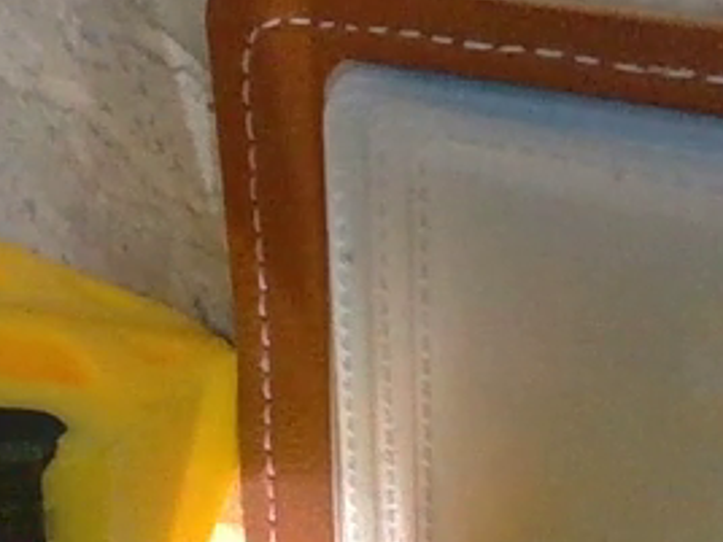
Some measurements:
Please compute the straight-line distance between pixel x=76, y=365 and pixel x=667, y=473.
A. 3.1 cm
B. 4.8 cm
B.
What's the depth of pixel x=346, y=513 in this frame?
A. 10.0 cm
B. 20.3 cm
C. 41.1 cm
A.
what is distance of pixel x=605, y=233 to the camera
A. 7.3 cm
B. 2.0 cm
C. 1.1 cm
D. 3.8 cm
A.
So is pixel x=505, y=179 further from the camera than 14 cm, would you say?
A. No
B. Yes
A.
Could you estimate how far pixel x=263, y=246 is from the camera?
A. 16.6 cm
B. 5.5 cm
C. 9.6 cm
C.
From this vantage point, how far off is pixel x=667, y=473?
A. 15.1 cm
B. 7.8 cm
B.
